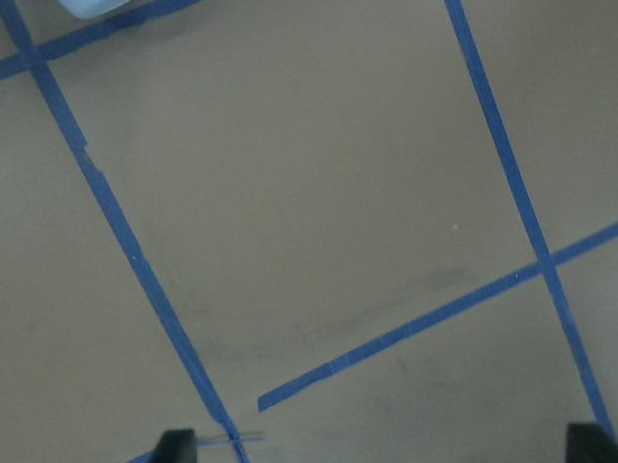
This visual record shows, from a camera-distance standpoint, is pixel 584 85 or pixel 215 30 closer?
pixel 215 30

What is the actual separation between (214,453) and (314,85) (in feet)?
0.786

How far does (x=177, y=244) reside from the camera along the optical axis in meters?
0.366

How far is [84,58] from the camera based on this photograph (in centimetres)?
34.1

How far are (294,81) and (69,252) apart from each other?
6.49 inches

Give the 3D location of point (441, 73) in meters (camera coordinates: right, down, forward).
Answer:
(0.083, -0.098, 0.374)

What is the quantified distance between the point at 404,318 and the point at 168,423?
163mm

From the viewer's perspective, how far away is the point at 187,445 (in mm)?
139

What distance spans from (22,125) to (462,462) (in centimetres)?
35.4

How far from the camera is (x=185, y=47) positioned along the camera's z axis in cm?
34.8

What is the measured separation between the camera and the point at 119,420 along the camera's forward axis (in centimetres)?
37.8

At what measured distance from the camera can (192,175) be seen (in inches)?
14.19

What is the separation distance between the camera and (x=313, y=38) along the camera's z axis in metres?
0.358

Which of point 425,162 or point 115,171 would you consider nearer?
point 115,171

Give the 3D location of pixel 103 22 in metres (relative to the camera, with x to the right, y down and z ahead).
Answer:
(-0.114, -0.116, 0.339)

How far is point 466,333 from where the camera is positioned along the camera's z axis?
40.5cm

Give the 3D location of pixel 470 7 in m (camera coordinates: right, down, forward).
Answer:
(0.100, -0.139, 0.370)

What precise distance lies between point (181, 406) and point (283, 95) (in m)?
0.202

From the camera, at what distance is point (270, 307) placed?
381 mm

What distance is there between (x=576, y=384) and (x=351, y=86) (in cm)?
26.3

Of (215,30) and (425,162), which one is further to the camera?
(425,162)
